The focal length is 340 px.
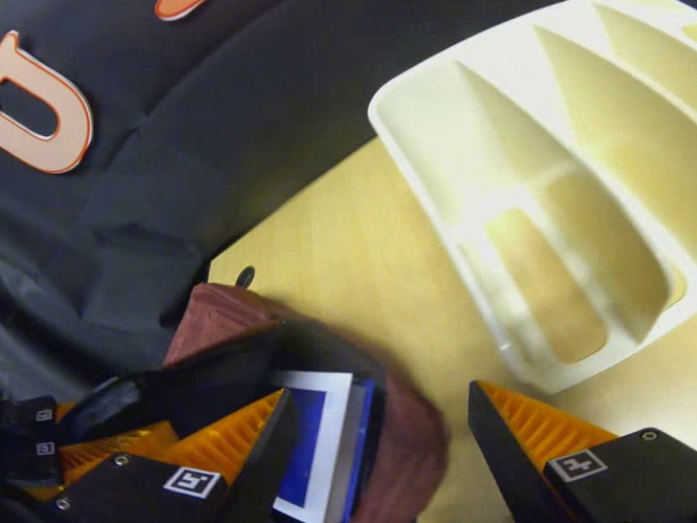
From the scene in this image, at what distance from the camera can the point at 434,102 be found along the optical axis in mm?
222

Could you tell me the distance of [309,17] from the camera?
0.30 meters

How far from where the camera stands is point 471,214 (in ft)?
1.01

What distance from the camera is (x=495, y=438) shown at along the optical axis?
0.10 m

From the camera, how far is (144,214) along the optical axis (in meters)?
0.53

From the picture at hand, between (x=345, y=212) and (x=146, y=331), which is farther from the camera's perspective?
(x=146, y=331)

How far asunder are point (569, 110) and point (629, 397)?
272 mm

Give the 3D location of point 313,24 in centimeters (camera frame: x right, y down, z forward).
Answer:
(-4.9, -33.2, 31.6)

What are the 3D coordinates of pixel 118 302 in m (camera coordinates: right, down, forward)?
(-0.491, 0.102, 0.589)

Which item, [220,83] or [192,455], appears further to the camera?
[220,83]

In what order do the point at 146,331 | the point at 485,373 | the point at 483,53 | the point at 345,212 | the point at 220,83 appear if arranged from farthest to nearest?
1. the point at 146,331
2. the point at 345,212
3. the point at 220,83
4. the point at 485,373
5. the point at 483,53

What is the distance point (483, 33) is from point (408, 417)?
332 mm

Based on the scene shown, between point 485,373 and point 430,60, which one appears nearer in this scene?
point 430,60

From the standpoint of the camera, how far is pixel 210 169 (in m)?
0.50

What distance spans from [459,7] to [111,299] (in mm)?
850

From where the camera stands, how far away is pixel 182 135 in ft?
1.40

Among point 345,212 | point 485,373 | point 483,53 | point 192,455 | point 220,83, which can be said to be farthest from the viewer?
point 345,212

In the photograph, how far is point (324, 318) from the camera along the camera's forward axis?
40.1cm

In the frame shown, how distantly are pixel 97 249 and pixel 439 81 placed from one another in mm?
620

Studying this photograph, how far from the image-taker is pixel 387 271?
0.38 m

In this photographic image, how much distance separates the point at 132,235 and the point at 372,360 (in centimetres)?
51.9

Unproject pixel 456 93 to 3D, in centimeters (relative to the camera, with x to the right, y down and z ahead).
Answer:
(8.1, -14.5, 21.7)

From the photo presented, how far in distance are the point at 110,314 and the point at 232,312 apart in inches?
18.73
